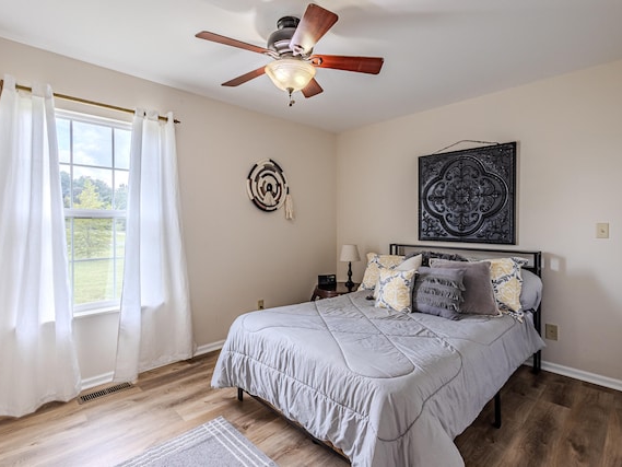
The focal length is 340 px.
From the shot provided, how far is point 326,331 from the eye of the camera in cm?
210

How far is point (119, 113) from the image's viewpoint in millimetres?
2683

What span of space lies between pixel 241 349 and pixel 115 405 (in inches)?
38.8

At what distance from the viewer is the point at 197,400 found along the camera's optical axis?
7.89ft

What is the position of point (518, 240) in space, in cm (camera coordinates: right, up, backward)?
(179, -6, -298)

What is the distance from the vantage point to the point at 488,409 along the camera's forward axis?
89.6 inches

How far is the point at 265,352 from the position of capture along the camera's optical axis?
2059 millimetres

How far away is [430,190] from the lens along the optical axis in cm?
348

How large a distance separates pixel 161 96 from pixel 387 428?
2.93 metres

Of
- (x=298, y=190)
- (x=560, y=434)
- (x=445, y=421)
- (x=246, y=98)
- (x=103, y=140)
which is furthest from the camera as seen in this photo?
(x=298, y=190)

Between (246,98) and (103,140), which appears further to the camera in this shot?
(246,98)

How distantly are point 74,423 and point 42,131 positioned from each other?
6.18 ft

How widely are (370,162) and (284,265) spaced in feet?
5.13

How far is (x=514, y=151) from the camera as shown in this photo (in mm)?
2952

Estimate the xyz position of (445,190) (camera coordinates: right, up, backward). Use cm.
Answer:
(131, 41, -337)

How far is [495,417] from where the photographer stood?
2091 millimetres

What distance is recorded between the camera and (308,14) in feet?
4.97

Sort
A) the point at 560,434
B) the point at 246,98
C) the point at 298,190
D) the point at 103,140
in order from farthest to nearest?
the point at 298,190, the point at 246,98, the point at 103,140, the point at 560,434

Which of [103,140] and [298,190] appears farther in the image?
[298,190]

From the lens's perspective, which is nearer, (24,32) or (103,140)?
(24,32)

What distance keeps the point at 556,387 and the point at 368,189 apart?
2528mm

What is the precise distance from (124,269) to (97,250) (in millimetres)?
284

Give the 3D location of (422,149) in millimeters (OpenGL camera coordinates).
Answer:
(1158, 873, -3588)
